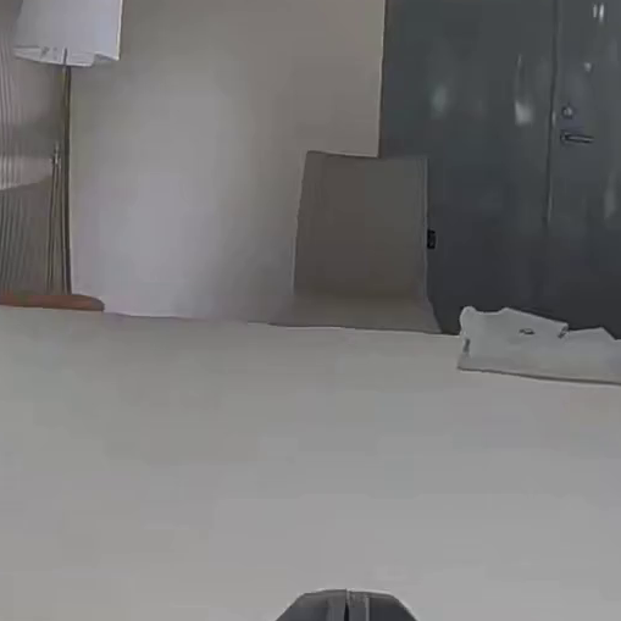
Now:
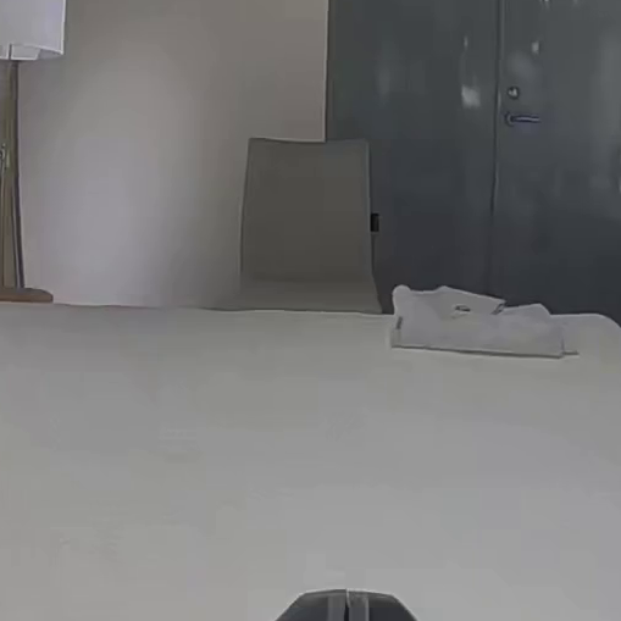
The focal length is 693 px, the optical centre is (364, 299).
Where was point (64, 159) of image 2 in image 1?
[115, 166]
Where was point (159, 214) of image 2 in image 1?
[209, 224]
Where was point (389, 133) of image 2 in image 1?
[443, 149]
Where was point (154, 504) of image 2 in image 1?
[225, 527]
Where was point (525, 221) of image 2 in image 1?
[577, 241]
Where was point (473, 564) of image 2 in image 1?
[556, 597]
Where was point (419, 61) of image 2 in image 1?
[474, 78]
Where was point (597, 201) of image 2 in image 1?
out of view
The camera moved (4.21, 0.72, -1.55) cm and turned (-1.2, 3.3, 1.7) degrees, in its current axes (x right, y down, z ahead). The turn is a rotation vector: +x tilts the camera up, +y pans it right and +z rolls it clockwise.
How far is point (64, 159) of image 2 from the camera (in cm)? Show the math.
Match in image 1: (115, 166)
Lens distortion: too large to triangulate
Depth ≈ 274.9 cm
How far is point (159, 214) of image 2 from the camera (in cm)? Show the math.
Match in image 1: (209, 224)
Lens distortion: too large to triangulate
Depth ≈ 282.6 cm
